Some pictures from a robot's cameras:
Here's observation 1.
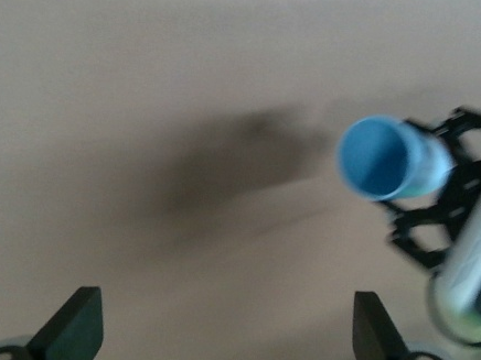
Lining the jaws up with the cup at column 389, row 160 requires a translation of 122 millimetres to the right and 40 millimetres up.
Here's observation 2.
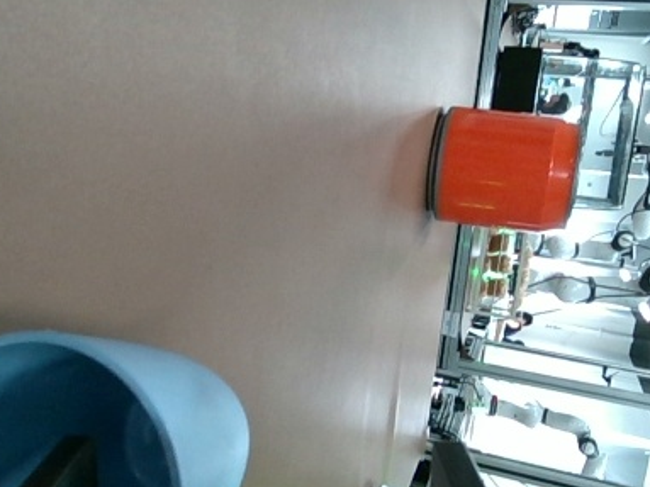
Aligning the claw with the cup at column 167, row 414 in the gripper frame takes 22 millimetres to the left and 22 millimetres up.
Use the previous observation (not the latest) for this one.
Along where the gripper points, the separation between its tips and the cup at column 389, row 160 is 194 millimetres.
